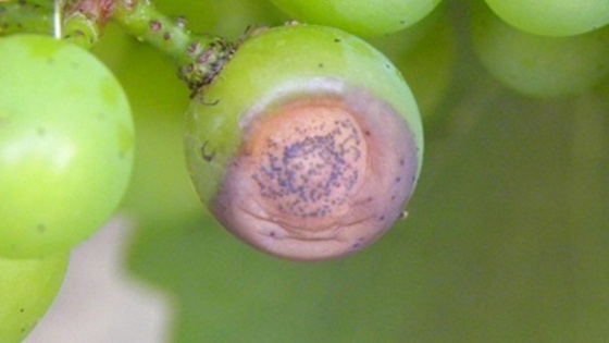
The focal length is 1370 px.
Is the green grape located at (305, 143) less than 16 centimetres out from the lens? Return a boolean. true
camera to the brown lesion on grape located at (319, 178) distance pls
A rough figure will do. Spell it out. nine centimetres
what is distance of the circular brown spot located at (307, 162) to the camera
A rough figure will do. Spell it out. nine centimetres
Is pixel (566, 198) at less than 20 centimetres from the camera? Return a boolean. true
